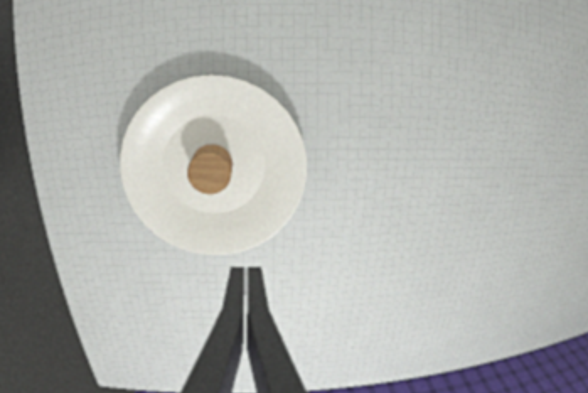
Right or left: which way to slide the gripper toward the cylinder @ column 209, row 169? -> left
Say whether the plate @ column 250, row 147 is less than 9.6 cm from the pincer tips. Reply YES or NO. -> NO
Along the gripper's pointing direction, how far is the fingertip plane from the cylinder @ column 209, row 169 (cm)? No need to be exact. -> 18 cm
